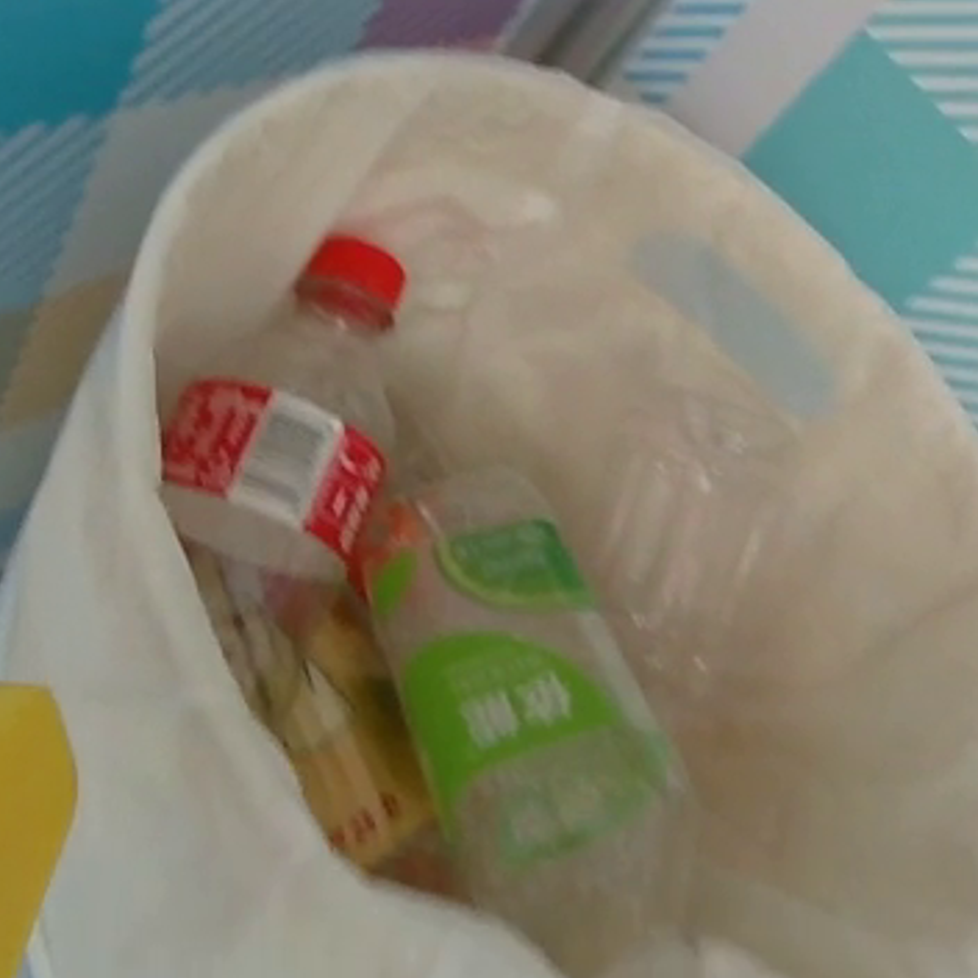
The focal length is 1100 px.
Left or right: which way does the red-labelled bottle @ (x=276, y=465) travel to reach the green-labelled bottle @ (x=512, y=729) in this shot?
right

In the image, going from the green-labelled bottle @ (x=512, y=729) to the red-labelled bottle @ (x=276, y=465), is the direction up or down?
up

